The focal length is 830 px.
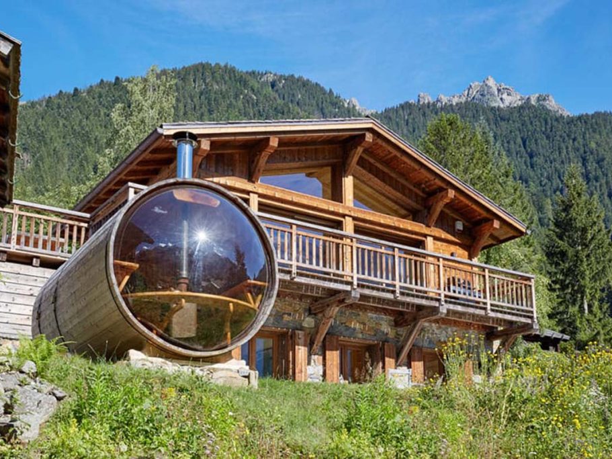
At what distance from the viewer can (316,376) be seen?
15.8 metres

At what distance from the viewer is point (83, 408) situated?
8.50 m

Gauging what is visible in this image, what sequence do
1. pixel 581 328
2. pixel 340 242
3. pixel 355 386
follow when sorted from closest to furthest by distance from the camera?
pixel 355 386 < pixel 340 242 < pixel 581 328

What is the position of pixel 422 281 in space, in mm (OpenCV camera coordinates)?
(2611, 1155, 18559)

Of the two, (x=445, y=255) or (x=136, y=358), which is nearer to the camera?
(x=136, y=358)

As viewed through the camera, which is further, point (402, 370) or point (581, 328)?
point (581, 328)

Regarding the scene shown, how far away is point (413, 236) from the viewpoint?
63.3ft

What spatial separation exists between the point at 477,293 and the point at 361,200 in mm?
3279

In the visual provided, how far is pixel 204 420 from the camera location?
29.7ft

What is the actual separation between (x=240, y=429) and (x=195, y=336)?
1.98 meters

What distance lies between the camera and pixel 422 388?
12.9 m

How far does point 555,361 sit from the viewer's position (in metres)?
14.3

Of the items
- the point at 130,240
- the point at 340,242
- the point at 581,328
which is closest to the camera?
the point at 130,240

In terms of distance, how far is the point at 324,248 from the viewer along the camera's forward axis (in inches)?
693

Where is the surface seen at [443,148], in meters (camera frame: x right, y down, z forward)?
(6.36, -3.77, 38.54)

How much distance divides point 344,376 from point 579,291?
25.3 m

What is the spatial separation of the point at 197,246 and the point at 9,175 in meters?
2.51

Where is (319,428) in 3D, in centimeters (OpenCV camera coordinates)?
(16, 239, 1001)

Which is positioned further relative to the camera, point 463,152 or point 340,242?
point 463,152

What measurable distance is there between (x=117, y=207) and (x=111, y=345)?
4392mm

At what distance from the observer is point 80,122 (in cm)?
7291

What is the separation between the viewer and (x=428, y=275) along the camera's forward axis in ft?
57.4

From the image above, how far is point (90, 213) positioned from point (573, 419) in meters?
12.4
